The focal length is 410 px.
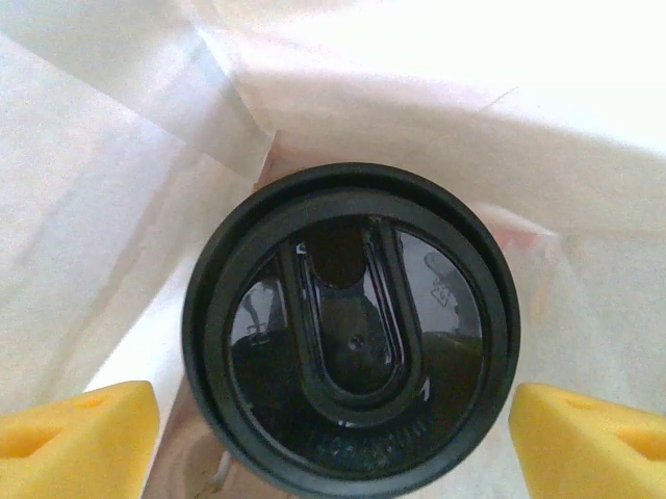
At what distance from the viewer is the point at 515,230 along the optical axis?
22.2cm

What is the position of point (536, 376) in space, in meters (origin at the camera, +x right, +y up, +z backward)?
(0.116, -0.070, -0.225)

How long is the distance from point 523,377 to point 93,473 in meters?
0.22

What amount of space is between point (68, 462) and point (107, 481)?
15 millimetres

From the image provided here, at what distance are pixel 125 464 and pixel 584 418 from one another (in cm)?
8.7

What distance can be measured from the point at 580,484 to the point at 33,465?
3.42 inches

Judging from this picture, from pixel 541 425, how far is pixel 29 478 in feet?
0.29

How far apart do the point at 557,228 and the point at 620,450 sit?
0.18 metres

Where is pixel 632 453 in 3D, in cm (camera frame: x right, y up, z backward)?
(4.6, -3.1, -6.2)

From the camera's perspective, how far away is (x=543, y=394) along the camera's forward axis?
0.08 m

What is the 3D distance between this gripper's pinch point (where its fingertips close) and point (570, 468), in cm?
4.7

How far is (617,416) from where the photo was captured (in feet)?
0.24

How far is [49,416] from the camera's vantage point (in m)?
0.07

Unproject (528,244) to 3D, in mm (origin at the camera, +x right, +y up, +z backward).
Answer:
(109, 3, -222)

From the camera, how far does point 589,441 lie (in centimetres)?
6.7

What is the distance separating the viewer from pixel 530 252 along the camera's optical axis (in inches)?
8.77

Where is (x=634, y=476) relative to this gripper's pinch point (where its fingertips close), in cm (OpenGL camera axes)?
(4.2, 0.2, 3.6)

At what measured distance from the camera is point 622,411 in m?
0.07

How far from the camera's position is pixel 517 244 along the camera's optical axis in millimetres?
222

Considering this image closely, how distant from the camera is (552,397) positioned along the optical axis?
8.0 cm
